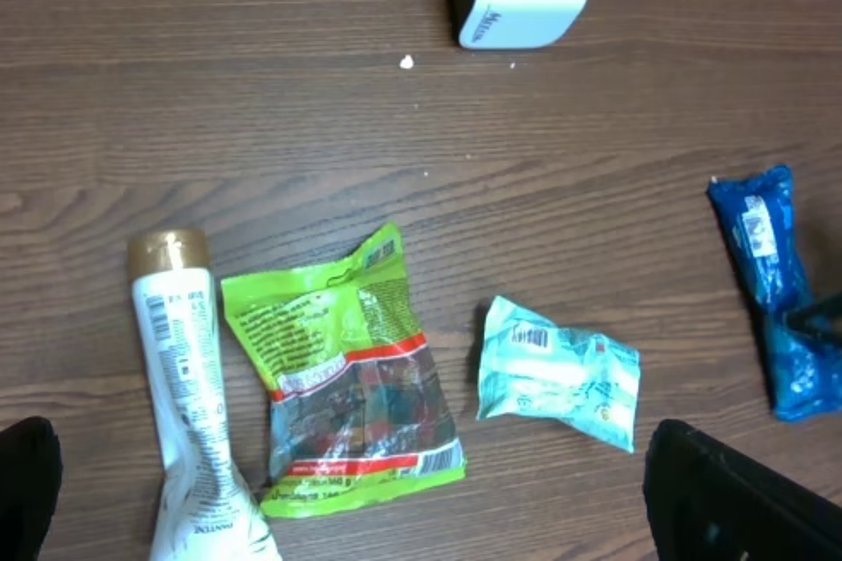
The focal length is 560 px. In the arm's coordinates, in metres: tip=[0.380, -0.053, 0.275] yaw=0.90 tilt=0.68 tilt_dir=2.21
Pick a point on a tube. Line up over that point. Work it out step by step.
Tube: pixel (211, 524)
Going straight down, the gripper lands at: (254, 385)
Offset right in the image ≈ -0.023 m
Offset up in the image ≈ -0.072 m
Image right, in the arm's axes = (cos(yaw), sin(yaw)) = (cos(0.90), sin(0.90)) = (0.622, 0.783)
Image up, in the arm's axes = (-sin(yaw), cos(yaw)) = (-0.783, 0.622)
Move = offset right * image right + offset up * image up = -0.023 * (0.622, 0.783) + (-0.072) * (-0.783, 0.622) = (0.042, -0.063) m
New position = tip + move = (0.380, -0.053) + (0.042, -0.063) = (0.422, -0.116) m
Length of the move = sqrt(0.042^2 + (-0.063)^2) = 0.076 m
Lined up already (within 0.02 m)? 0.076 >= 0.02, so no
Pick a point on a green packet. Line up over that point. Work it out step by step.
Green packet: pixel (367, 448)
Going straight down, the gripper lands at: (254, 385)
Offset right in the image ≈ 0.069 m
Offset up in the image ≈ -0.037 m
Image right, in the arm's axes = (cos(yaw), sin(yaw)) = (cos(0.90), sin(0.90)) = (0.622, 0.783)
Image up, in the arm's axes = (-sin(yaw), cos(yaw)) = (-0.783, 0.622)
Move = offset right * image right + offset up * image up = 0.069 * (0.622, 0.783) + (-0.037) * (-0.783, 0.622) = (0.072, 0.031) m
New position = tip + move = (0.380, -0.053) + (0.072, 0.031) = (0.452, -0.022) m
Length of the move = sqrt(0.072^2 + 0.031^2) = 0.078 m
Lined up already (within 0.02 m)? 0.078 >= 0.02, so no
